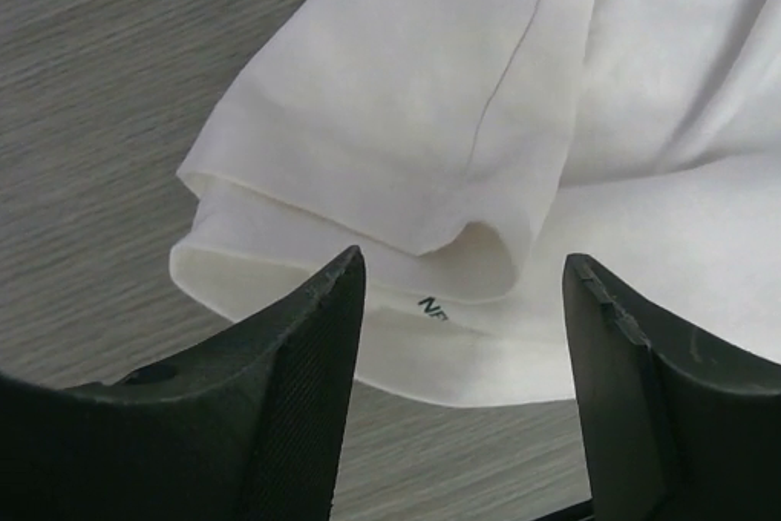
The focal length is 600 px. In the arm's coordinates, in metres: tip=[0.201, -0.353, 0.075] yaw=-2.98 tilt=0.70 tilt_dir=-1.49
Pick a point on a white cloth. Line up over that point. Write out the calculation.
White cloth: pixel (659, 49)
Where the gripper would land: (459, 223)
Offset right in the image ≈ 0.067 m
Offset up in the image ≈ 0.058 m
Image right, in the arm's axes = (cos(yaw), sin(yaw)) = (cos(-2.98), sin(-2.98)) = (-0.987, -0.161)
Image up, in the arm's axes = (-sin(yaw), cos(yaw)) = (0.161, -0.987)
Move = offset right · image right + offset up · image up = 0.067 · (-0.987, -0.161) + 0.058 · (0.161, -0.987) = (-0.057, -0.068) m
New position = tip + move = (0.201, -0.353) + (-0.057, -0.068) = (0.144, -0.421) m
Distance to move = √((-0.057)² + (-0.068)²) = 0.089 m
Lined up before moving (within 0.02 m)? 0.089 ≥ 0.02, so no
